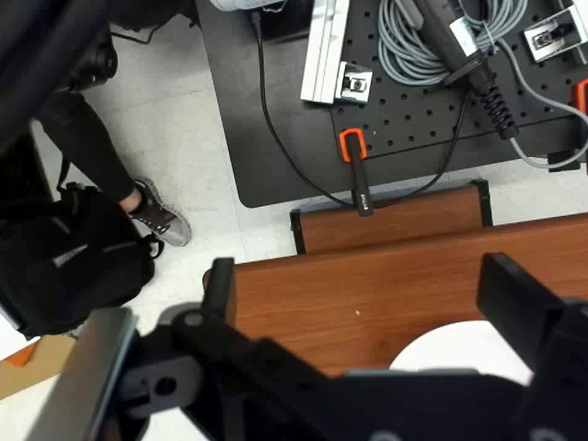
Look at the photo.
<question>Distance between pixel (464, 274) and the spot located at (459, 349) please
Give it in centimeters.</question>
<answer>approx 9.1 cm</answer>
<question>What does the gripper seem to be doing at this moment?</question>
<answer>It seems to be held open above a wooden surface with a round white object on it, not gripping anything.</answer>
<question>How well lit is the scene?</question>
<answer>Brightly lit</answer>
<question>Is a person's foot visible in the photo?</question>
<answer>Yes, a foot in a shoe is visible on the left.</answer>
